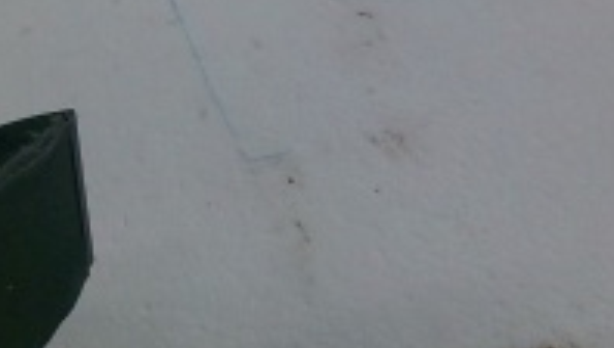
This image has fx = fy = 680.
Q: Ranking the point at (485, 38) and the point at (212, 97) by distance from the camera, which comes out farther?
A: point at (485, 38)
Q: Ranking the point at (544, 54) and the point at (423, 200) by distance from the camera, which comes out farther?
A: point at (544, 54)
Q: What's the camera's distance to the point at (311, 144)? [cm] Digits only.
A: 19.2
